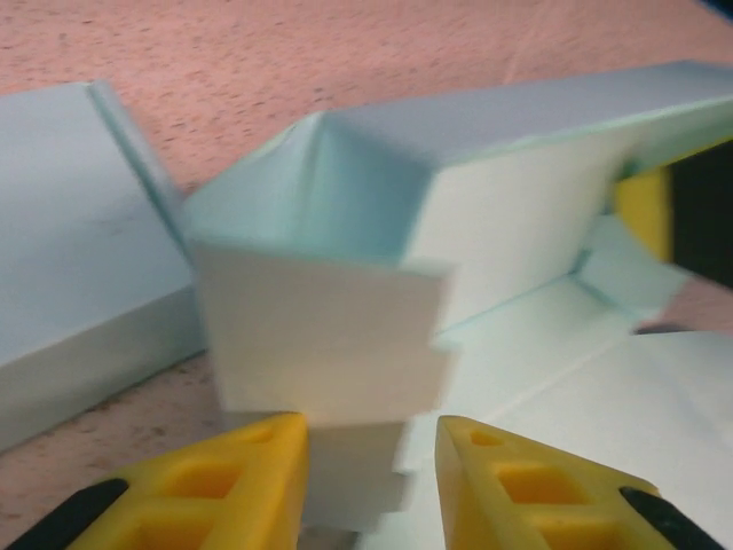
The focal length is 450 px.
### How much is the distance from pixel (384, 30) to pixel (298, 257)?
(A) 298 millimeters
(B) 433 millimeters
A

### depth from camera for pixel (45, 213)
(A) 40 millimeters
(B) 132 millimeters
(C) 72 millimeters
B

### farther from camera: pixel (173, 456) or pixel (134, 133)?
(A) pixel (134, 133)
(B) pixel (173, 456)
A

### Please compare pixel (384, 30) and pixel (698, 226) and say which is nearer to the camera.
(A) pixel (698, 226)
(B) pixel (384, 30)
A

### the camera and pixel (298, 257) more than 40 millimeters apart?
(A) Yes
(B) No
A

### How far does pixel (467, 532) lie from the point of view of this shot?
(A) 67 millimeters
(B) 44 millimeters
A

### how far away is pixel (45, 213) from pixel (467, 532)
(A) 141 millimeters
(B) 76 millimeters
(C) 262 millimeters
(D) 485 millimeters
A

